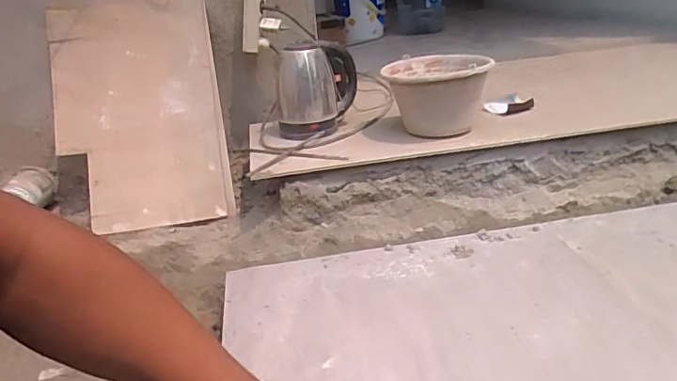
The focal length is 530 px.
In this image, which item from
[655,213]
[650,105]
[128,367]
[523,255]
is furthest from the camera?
[650,105]

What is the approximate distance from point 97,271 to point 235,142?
1.17 m

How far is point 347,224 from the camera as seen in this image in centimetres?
114.9

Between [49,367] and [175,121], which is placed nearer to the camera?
[49,367]

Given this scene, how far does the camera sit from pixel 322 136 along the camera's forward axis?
128.4 cm

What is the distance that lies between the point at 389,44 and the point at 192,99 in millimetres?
1519

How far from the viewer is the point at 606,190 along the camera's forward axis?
4.027 ft

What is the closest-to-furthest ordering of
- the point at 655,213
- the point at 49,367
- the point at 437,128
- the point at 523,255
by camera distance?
the point at 49,367
the point at 523,255
the point at 655,213
the point at 437,128

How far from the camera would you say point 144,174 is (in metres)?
1.25

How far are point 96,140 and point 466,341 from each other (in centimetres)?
95.6

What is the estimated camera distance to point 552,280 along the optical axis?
2.804ft

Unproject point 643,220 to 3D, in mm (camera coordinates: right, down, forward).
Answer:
(561, 53, 998)

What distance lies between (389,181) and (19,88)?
3.073 feet

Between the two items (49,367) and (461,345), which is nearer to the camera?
(461,345)

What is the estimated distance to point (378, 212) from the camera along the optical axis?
1162 mm

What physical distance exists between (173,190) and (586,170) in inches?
38.21

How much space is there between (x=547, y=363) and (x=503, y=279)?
18.8cm

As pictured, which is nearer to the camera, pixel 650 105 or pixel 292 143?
pixel 292 143

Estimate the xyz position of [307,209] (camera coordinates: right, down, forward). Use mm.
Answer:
(-68, 38, 1126)

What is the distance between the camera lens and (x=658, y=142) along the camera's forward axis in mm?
1249

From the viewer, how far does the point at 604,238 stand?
0.95 m

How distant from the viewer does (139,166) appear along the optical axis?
124.9 cm

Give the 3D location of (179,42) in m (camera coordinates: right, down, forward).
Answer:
(-0.399, -0.370, 1.289)
